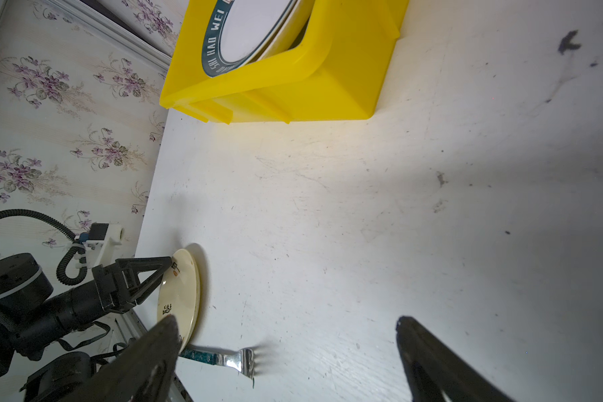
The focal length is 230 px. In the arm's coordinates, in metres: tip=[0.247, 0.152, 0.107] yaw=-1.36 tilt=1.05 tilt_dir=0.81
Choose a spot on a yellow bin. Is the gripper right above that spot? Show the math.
Yellow bin: at (320, 81)
Going straight down, the gripper lands at: (381, 307)
Gap right in the picture ~ 0.007 m (measured parallel to the ground, though from here the point appears left of the landing spot)
Gap up in the picture ~ 0.138 m
Picture right, in the arm's axes = (cos(yaw), sin(yaw)) = (cos(-1.36), sin(-1.36)) = (0.209, -0.978)
Picture up, in the arm's axes = (-sin(yaw), cos(yaw)) = (0.978, 0.209)
Move = gap right * picture right + gap up * picture up = 0.007 * (0.209, -0.978) + 0.138 * (0.978, 0.209) = (0.136, 0.022) m
Target = tip + move = (0.247, 0.152) + (0.136, 0.022) = (0.383, 0.174) m
Length of the move = sqrt(0.136**2 + 0.022**2) = 0.138 m
Lined up (within 0.02 m)? 0.138 >= 0.02, so no
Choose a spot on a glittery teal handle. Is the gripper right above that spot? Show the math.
Glittery teal handle: at (206, 357)
Going straight down, the gripper lands at: (381, 307)
Gap right in the picture ~ -0.227 m
Gap up in the picture ~ -0.068 m
Picture right, in the arm's axes = (cos(yaw), sin(yaw)) = (cos(-1.36), sin(-1.36)) = (0.209, -0.978)
Picture up, in the arm's axes = (-sin(yaw), cos(yaw)) = (0.978, 0.209)
Move = gap right * picture right + gap up * picture up = -0.227 * (0.209, -0.978) + (-0.068) * (0.978, 0.209) = (-0.114, 0.208) m
Target = tip + move = (0.247, 0.152) + (-0.114, 0.208) = (0.133, 0.360) m
Length of the move = sqrt((-0.114)**2 + 0.208**2) = 0.237 m
Lined up (within 0.02 m)? 0.237 >= 0.02, so no
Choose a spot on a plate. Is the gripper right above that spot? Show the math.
Plate: at (179, 292)
Going straight down, the gripper lands at: (381, 307)
Gap right in the picture ~ -0.342 m
Gap up in the picture ~ 0.002 m
Picture right, in the arm's axes = (cos(yaw), sin(yaw)) = (cos(-1.36), sin(-1.36)) = (0.209, -0.978)
Picture up, in the arm's axes = (-sin(yaw), cos(yaw)) = (0.978, 0.209)
Move = gap right * picture right + gap up * picture up = -0.342 * (0.209, -0.978) + 0.002 * (0.978, 0.209) = (-0.070, 0.335) m
Target = tip + move = (0.247, 0.152) + (-0.070, 0.335) = (0.177, 0.487) m
Length of the move = sqrt((-0.070)**2 + 0.335**2) = 0.342 m
Lined up (within 0.02 m)? 0.342 >= 0.02, so no
